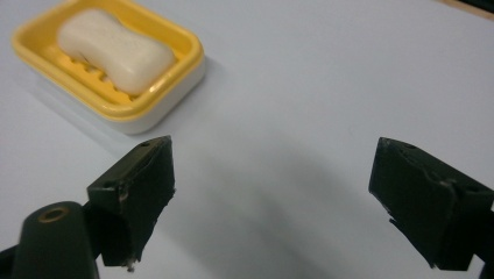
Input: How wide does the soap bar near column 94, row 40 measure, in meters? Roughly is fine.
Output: My estimate is 0.04m.
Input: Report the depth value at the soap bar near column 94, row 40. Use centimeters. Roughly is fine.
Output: Estimated at 18cm.
